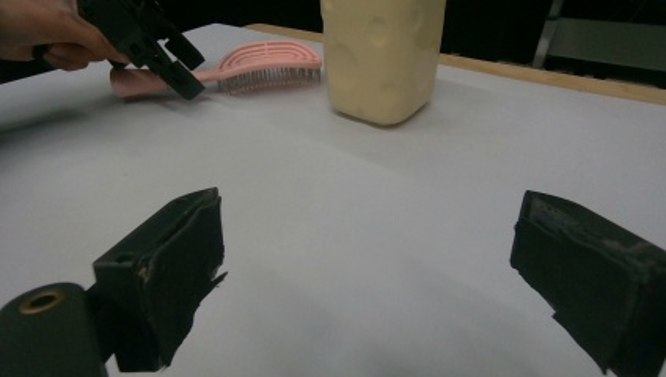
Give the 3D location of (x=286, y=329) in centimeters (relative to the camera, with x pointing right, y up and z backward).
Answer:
(-2.2, -6.7, -16.2)

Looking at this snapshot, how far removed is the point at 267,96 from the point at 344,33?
13.3cm

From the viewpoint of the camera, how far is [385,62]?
0.850ft

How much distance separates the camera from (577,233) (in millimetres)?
70

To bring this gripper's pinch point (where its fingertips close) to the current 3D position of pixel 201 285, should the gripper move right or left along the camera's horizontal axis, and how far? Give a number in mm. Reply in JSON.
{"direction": "left", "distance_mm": 39}

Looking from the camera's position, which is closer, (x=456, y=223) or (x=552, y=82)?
(x=456, y=223)

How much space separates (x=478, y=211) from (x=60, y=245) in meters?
0.264

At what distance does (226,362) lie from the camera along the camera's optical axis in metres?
0.152

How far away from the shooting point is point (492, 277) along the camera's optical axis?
6.95 inches

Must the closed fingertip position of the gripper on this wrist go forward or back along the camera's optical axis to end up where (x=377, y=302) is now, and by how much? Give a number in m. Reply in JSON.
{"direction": "forward", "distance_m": 0.058}

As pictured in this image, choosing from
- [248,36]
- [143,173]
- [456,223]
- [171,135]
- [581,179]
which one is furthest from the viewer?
[248,36]

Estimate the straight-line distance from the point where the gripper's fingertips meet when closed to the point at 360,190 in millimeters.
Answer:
125

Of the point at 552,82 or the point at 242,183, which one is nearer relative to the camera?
the point at 242,183

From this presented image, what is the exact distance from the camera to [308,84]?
388mm

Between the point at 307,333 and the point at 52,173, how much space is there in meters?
0.260

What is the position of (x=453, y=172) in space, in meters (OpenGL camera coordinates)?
(0.087, 0.012, -0.247)

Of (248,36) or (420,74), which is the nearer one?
(420,74)

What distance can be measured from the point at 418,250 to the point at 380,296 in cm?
3.7

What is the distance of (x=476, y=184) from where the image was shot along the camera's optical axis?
0.234 m

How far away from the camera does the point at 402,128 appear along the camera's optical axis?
30.1cm

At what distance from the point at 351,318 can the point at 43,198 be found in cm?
24.6

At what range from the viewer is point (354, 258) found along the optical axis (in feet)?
0.631

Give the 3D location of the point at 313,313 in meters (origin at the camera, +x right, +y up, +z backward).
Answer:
(-0.009, -0.062, -0.167)

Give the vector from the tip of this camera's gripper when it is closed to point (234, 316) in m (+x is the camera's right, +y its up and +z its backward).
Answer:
(-0.057, -0.057, -0.056)

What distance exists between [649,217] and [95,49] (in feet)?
1.459

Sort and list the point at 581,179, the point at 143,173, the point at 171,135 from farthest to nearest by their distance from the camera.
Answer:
1. the point at 171,135
2. the point at 143,173
3. the point at 581,179

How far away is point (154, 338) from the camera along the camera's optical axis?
63 mm
